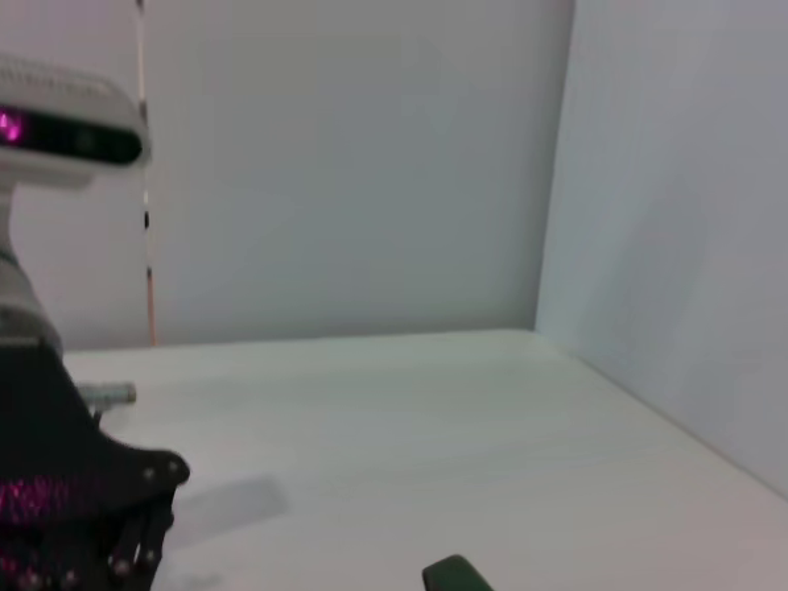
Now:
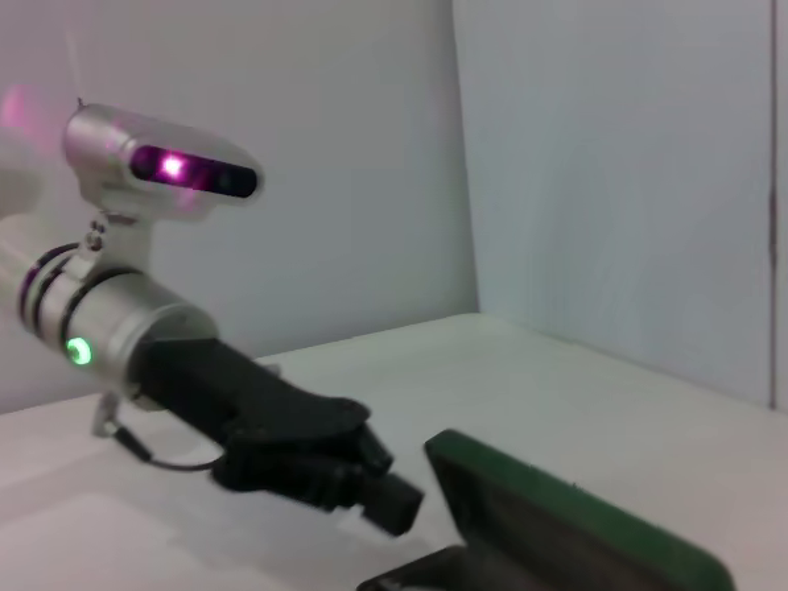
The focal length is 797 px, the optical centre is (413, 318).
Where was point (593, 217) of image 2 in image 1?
[686, 267]
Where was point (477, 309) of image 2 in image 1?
[531, 326]
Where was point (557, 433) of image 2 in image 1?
[597, 520]
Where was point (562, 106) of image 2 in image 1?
[677, 132]
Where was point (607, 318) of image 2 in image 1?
[678, 383]
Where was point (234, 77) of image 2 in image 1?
[311, 32]
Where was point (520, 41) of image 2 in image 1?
[643, 46]
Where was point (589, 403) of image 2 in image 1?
[639, 484]
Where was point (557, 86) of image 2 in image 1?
[676, 108]
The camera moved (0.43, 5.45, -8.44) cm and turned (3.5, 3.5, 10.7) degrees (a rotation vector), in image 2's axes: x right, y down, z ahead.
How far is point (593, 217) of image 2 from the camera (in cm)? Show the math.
In image 1: (686, 267)
Lens distortion: small
Without the rotation = (686, 267) rotated by (-3.5, -3.5, -10.7) degrees = (623, 272)
Shift in y = 272 - 217 = 55 px
Pixels from centre = 272 - 318 = -46 px
Depth = (focal length × move down - pixels from centre × move ahead) / shift = (797 × 5.45 - (-46) × (-8.44)) / 55 = (4343.65 - 388.24) / 55 = 3955.41 / 55 = 71.9 cm
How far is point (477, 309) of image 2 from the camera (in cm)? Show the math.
In image 1: (531, 326)
Lens distortion: small
Without the rotation = (531, 326) rotated by (-3.5, -3.5, -10.7) degrees = (486, 357)
Shift in y = 357 - 309 = 48 px
Pixels from centre = 357 - 318 = 39 px
Depth = (focal length × move down - pixels from centre × move ahead) / shift = (797 × 5.45 - 39 × (-8.44)) / 48 = (4343.65 - (-329.16)) / 48 = 4672.81 / 48 = 97.4 cm
